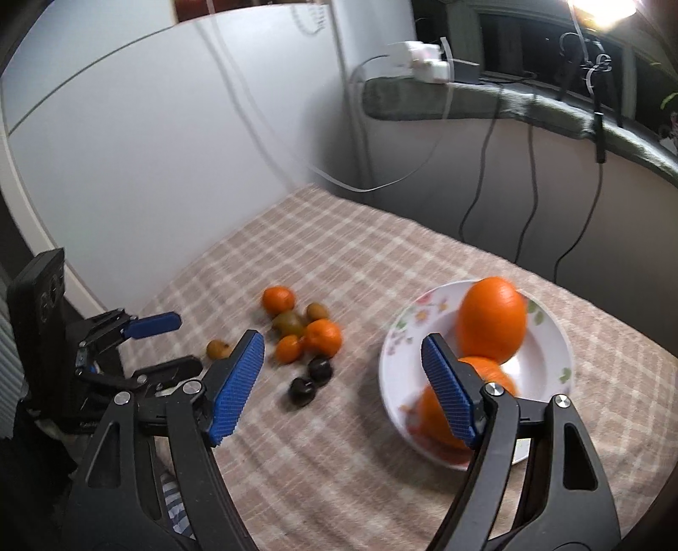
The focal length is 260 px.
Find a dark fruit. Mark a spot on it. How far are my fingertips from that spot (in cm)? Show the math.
Where the fingertips would meet: at (343, 340), depth ≈ 12.9 cm
Dark fruit: at (321, 371), depth ≈ 21.8 cm
Forward = object depth - fingertip depth = 21.8 - 12.9 = 8.9 cm
Right of the fingertips ≈ -1.8 cm
Down from the fingertips ≈ 5.5 cm
Total distance = √(forward² + right² + down²) = √(8.9² + (-1.8)² + 5.5²) = 10.6 cm
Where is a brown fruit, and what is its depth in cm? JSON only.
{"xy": [316, 313], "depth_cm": 27.0}
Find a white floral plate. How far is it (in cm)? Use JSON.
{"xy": [542, 368], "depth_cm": 17.1}
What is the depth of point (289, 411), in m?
0.208
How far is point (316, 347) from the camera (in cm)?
23.2
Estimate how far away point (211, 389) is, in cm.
7.1
